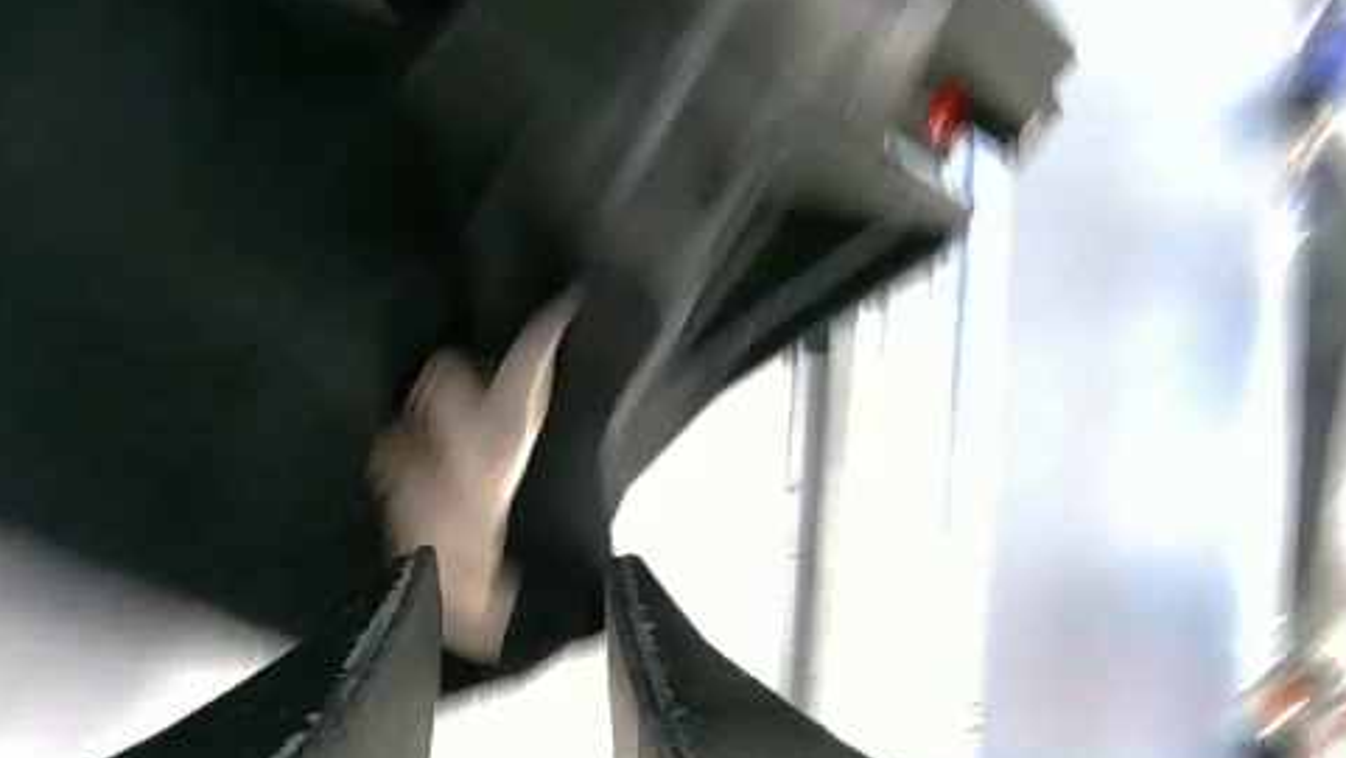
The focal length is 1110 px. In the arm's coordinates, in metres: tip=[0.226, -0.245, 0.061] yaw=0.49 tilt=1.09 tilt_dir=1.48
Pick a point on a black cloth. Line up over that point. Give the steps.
Black cloth: at (71, 211)
Going straight down, the gripper lands at: (334, 539)
Gap right in the image: about -0.040 m
Gap up in the image: about 0.050 m
Image right, in the arm's axes = (cos(yaw), sin(yaw)) = (cos(0.49), sin(0.49)) = (0.882, 0.471)
Image up, in the arm's axes = (-sin(yaw), cos(yaw)) = (-0.471, 0.882)
Move = gap right * image right + gap up * image up = -0.040 * (0.882, 0.471) + 0.050 * (-0.471, 0.882) = (-0.059, 0.025) m
New position = tip + move = (0.226, -0.245) + (-0.059, 0.025) = (0.167, -0.220) m
Distance to move = sqrt((-0.059)^2 + 0.025^2) = 0.064 m
Lined up before the move (within 0.02 m)? 0.064 >= 0.02, so no
